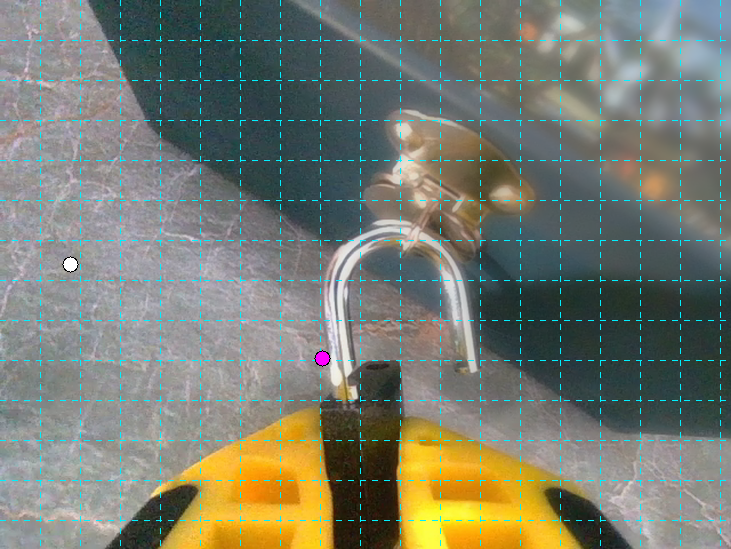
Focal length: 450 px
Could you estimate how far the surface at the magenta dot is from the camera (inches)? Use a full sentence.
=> In this image, the depth of the surface at the magenta dot is roughly 4.4in.
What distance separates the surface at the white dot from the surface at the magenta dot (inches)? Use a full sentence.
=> The segment joining the surface at the white dot and the surface at the magenta dot has a length of 2.6in.
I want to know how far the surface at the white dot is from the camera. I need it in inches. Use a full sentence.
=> In this image, the depth of the surface at the white dot is roughly 4.3in.
